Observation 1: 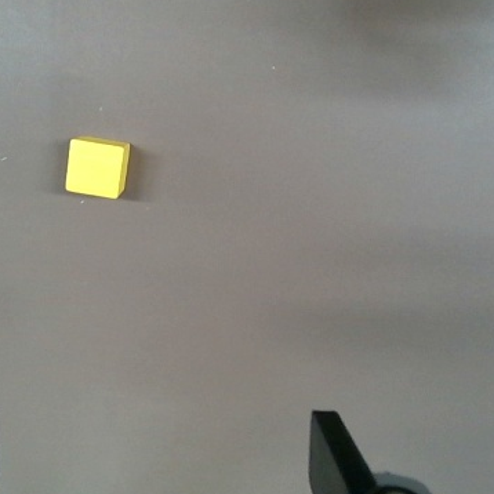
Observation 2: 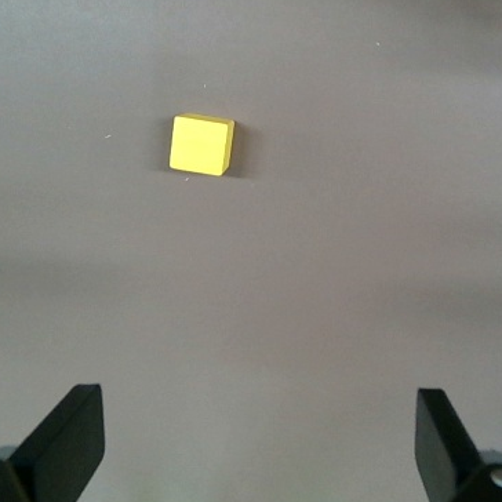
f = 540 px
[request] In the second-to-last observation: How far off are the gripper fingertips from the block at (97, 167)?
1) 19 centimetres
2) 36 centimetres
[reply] 2) 36 centimetres
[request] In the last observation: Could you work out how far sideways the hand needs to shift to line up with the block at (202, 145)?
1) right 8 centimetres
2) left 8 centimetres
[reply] 2) left 8 centimetres
